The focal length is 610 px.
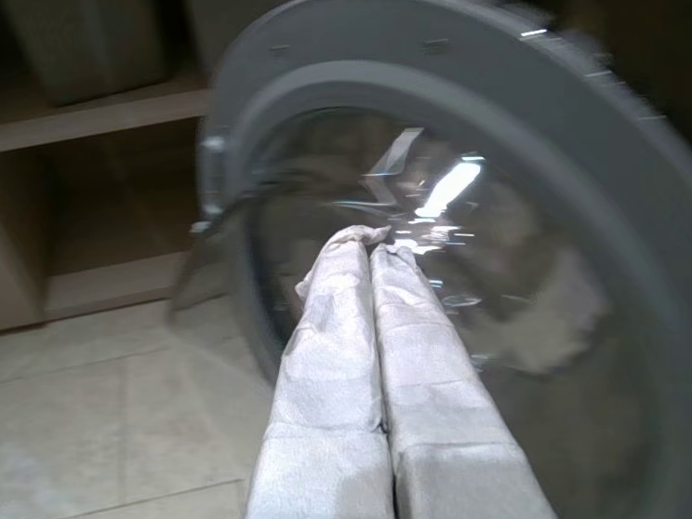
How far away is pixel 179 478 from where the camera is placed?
104.4 cm

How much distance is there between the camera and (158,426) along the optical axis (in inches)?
44.69

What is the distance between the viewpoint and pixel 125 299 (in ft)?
4.582

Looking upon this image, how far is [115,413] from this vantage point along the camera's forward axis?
3.886 ft

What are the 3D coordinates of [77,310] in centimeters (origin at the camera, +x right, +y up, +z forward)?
(-65.1, -12.3, 141.4)

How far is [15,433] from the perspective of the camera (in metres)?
1.188

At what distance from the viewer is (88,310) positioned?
1.414 metres

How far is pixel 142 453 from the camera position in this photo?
1.099m

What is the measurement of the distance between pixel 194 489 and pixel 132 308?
0.538m

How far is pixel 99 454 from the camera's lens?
1120 millimetres

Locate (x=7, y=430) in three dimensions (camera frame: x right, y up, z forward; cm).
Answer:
(-71.0, -35.7, 119.9)
